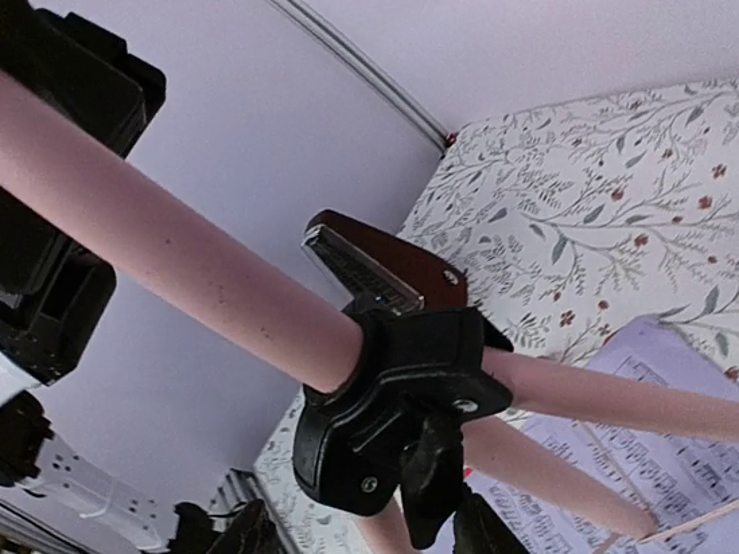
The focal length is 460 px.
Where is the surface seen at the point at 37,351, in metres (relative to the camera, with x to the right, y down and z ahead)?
(-0.182, 0.041, 0.204)

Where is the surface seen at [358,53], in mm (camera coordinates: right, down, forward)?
(-18, -402, 758)

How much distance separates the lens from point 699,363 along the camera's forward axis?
0.282 metres

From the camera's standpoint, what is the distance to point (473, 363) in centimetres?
9.0

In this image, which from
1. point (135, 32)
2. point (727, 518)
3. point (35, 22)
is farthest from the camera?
point (135, 32)

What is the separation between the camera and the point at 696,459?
0.245 metres

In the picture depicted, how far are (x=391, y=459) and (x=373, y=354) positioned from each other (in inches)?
0.99

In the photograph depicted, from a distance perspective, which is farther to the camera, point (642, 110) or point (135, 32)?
point (135, 32)

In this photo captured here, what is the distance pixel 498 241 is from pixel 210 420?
54.7 centimetres

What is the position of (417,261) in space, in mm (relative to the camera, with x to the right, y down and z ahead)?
(54, -17, 510)

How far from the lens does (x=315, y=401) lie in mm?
103

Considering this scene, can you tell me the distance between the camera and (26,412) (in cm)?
35.6

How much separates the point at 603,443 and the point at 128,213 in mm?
356

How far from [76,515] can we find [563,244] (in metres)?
0.852

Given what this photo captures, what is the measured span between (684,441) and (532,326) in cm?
20.1

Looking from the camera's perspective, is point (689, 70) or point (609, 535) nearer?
point (609, 535)

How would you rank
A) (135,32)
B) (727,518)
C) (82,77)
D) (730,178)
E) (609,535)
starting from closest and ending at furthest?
(82,77) < (727,518) < (609,535) < (730,178) < (135,32)

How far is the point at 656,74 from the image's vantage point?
44.9 centimetres

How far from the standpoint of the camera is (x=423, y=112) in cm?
83.0

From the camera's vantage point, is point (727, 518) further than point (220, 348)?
No

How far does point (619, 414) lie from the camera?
10.2 cm

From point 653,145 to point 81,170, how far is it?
0.525m

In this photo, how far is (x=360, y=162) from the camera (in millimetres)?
809
